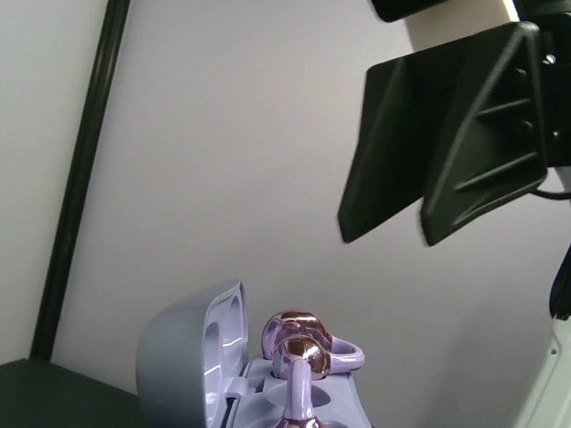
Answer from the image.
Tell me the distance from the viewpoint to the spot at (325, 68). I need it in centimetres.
Close to 72.5cm.
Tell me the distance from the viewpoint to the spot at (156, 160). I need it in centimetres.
Close to 80.7cm.
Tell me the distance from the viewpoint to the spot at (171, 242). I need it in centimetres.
Close to 78.7cm.
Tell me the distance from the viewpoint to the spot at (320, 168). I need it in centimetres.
Close to 71.6cm.
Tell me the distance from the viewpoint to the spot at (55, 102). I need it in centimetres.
Close to 77.4cm.
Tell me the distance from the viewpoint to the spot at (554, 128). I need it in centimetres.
Close to 18.7cm.
